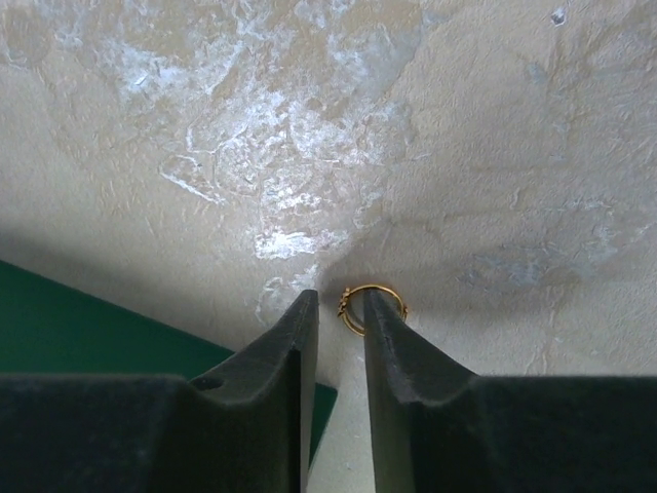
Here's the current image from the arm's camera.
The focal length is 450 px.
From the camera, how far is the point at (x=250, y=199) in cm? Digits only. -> 15.1
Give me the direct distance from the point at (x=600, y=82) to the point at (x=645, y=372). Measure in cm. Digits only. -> 9.0
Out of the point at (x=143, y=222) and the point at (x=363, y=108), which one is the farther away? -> point at (x=143, y=222)
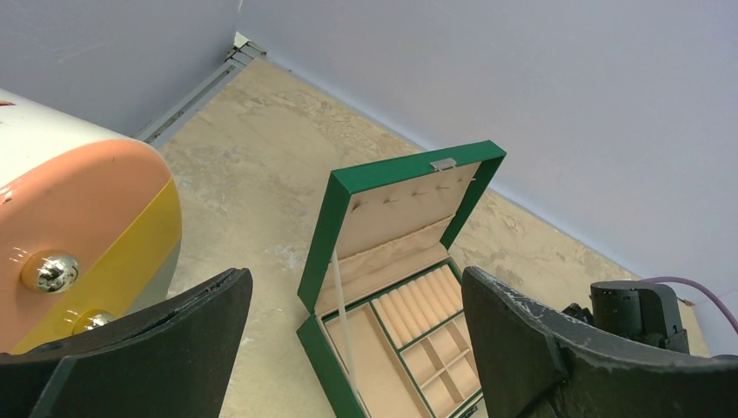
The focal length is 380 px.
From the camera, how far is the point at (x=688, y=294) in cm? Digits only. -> 86.9
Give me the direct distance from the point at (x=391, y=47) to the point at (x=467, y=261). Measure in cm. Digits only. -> 38.9
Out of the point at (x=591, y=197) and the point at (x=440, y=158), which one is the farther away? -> point at (x=591, y=197)
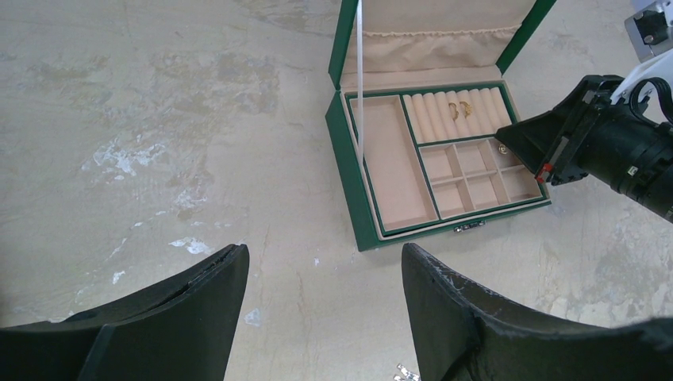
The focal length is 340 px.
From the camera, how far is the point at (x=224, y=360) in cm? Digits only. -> 11.8
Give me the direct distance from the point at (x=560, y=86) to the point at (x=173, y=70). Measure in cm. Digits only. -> 56.8
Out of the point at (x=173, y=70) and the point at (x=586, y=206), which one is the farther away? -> point at (x=586, y=206)
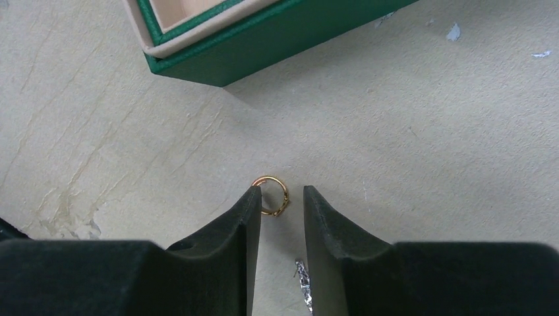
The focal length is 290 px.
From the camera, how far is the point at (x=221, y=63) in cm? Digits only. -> 11.4
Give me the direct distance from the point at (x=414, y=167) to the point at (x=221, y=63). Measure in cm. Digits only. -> 10.2
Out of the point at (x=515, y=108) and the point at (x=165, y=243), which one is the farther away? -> point at (x=165, y=243)
